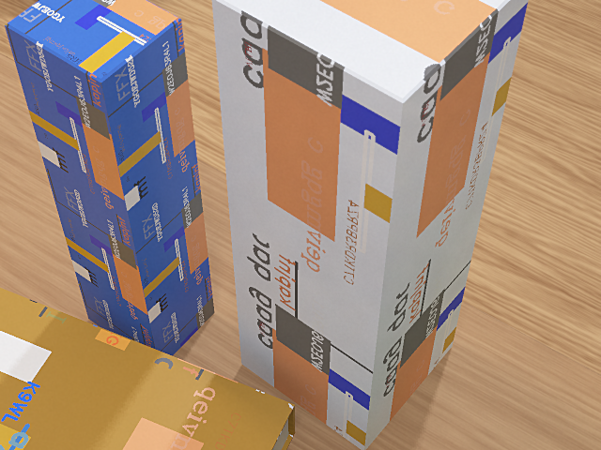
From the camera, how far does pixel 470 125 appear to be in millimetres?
346

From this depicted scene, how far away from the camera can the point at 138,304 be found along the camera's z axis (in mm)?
446

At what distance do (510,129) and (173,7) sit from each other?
0.63 m

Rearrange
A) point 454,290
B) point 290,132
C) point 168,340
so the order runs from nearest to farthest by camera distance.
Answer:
1. point 290,132
2. point 454,290
3. point 168,340

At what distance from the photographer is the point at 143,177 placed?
0.39 m

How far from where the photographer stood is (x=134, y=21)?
357 mm

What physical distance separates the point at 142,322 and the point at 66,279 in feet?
0.24

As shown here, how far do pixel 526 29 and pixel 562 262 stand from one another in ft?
1.65

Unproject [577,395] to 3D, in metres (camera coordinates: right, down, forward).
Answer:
(0.125, 0.077, 0.476)

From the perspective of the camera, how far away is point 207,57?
1.80m

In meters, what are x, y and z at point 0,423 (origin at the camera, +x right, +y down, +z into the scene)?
(-0.124, 0.082, 0.437)

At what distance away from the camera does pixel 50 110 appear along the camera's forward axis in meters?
0.38

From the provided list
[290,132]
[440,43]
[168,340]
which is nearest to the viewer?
[440,43]

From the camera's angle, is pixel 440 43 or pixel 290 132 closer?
pixel 440 43

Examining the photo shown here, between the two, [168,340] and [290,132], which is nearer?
[290,132]

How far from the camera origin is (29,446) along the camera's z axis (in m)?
0.43

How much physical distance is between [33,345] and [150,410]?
0.06 metres

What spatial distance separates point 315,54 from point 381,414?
199mm

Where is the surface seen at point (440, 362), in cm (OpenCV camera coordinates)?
(6.4, 6.3, 48.7)

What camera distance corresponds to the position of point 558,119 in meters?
1.71

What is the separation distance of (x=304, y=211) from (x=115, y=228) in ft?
0.29

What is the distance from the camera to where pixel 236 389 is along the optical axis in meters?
0.45

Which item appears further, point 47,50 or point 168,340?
point 168,340
